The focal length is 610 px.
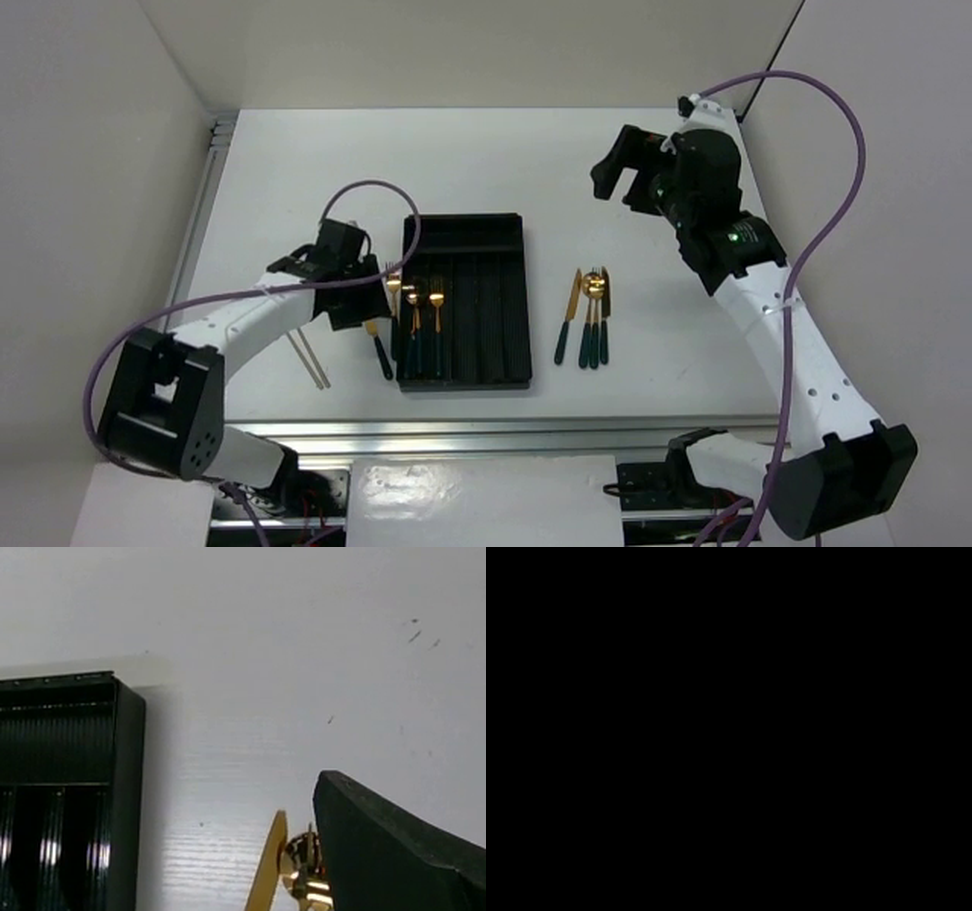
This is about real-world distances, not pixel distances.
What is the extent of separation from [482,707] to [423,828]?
328mm

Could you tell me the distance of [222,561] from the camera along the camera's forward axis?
1.580 feet

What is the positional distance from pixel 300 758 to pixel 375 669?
0.08 m

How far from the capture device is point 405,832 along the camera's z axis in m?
0.11

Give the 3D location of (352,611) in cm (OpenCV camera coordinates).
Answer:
(7.7, -8.5, 44.7)

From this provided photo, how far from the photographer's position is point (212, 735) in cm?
45.1

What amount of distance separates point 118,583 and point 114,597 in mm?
13

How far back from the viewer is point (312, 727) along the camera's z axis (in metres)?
0.43

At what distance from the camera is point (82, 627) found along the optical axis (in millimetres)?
498

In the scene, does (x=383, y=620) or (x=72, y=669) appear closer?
(x=383, y=620)

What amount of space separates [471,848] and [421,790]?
12.53 inches

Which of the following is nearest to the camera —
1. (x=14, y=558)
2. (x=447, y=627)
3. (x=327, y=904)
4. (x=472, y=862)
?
(x=472, y=862)

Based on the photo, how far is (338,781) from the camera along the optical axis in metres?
0.14

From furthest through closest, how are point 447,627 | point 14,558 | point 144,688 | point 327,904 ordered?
point 14,558, point 144,688, point 447,627, point 327,904

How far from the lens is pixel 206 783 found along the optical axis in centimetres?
44.4

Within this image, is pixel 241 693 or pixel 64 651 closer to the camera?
pixel 241 693

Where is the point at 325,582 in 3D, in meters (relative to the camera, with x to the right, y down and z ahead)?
(0.060, -0.109, 0.457)

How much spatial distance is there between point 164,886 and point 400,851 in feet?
1.17

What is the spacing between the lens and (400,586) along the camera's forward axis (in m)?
0.44

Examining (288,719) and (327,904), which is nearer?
(327,904)

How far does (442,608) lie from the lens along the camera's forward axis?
1.419 ft

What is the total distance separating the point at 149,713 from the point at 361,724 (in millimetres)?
157

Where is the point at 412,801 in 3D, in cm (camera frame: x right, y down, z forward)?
(10.7, 4.6, 40.9)
